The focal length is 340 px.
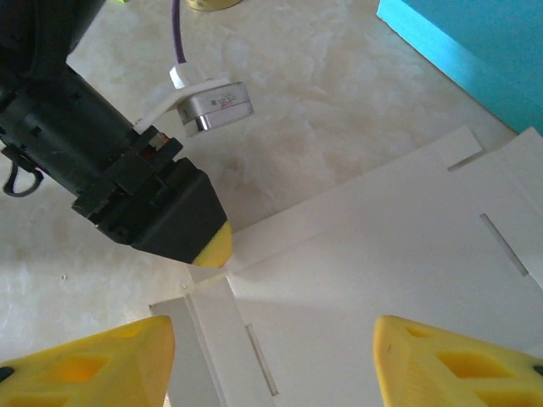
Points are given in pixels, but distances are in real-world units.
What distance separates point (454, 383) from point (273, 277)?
20.1 cm

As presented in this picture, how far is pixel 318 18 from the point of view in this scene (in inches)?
13.54

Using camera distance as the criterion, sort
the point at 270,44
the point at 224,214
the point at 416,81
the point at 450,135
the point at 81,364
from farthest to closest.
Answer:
the point at 270,44 > the point at 416,81 > the point at 450,135 > the point at 224,214 > the point at 81,364

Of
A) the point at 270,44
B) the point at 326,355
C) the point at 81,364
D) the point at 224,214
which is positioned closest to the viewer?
the point at 81,364

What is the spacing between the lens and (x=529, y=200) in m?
0.251

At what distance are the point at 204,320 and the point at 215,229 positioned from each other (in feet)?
0.281

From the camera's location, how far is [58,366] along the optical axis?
67mm

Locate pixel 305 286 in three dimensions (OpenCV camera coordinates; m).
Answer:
(0.026, 0.059, 0.251)

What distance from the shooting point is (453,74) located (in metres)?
0.290

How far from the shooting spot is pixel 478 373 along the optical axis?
71mm

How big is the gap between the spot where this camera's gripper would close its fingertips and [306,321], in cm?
15.8

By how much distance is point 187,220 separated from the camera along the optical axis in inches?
7.67

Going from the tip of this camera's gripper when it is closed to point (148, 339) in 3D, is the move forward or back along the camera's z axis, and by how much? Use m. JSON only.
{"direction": "back", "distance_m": 0.017}

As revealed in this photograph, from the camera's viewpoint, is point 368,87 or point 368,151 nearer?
point 368,151

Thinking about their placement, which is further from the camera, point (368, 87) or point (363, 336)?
point (368, 87)

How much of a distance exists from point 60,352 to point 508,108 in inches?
12.75

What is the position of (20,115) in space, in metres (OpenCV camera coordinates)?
(-0.127, -0.046, 0.167)

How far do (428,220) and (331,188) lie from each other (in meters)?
0.079

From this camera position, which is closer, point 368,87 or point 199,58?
point 368,87

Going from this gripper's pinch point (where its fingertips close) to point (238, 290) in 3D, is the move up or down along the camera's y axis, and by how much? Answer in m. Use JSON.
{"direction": "down", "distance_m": 0.029}

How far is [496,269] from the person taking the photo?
0.779 ft

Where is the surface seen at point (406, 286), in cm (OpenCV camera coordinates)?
(9.8, 5.8, 24.2)

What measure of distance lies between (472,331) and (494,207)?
0.095 m

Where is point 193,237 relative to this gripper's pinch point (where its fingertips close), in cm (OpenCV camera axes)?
(-4.7, -1.7, 10.7)

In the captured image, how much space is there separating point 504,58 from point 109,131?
0.296 metres

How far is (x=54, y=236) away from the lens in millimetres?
294

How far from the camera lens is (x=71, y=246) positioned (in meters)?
0.288
